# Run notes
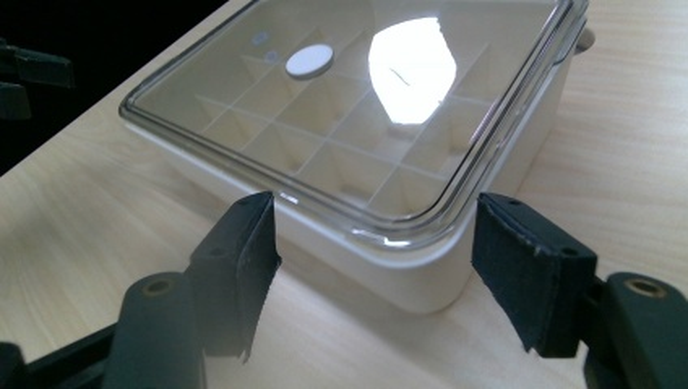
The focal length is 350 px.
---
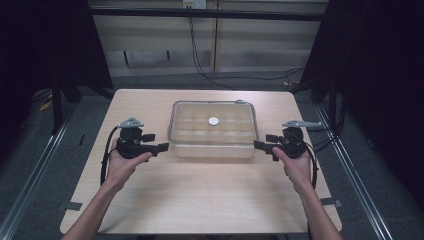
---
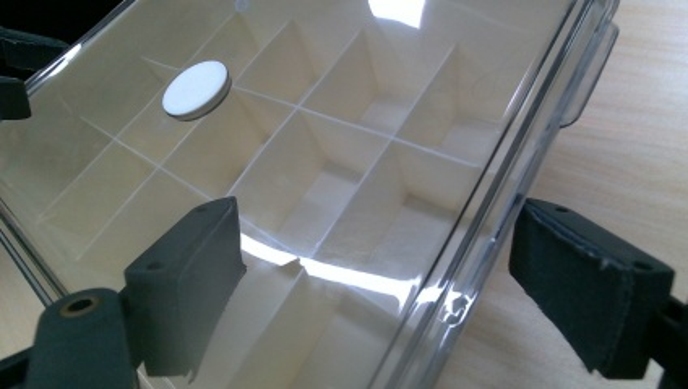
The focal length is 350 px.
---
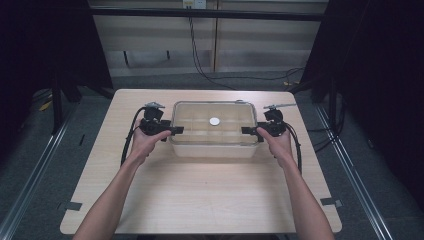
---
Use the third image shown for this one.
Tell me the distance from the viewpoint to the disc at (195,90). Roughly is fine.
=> 160 mm.
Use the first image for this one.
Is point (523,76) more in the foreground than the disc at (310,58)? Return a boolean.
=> True
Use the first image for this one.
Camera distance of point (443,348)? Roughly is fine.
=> 184 mm.
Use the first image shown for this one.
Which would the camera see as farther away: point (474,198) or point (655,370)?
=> Point (474,198).
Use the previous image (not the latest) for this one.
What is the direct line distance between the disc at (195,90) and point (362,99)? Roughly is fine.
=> 98 mm.
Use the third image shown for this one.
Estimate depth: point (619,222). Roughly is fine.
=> 153 mm.
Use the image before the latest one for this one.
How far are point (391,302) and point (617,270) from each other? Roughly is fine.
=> 110 mm.
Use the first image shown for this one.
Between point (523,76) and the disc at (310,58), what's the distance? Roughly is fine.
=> 137 mm.
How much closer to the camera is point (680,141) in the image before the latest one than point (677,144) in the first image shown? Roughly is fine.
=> 53 mm.
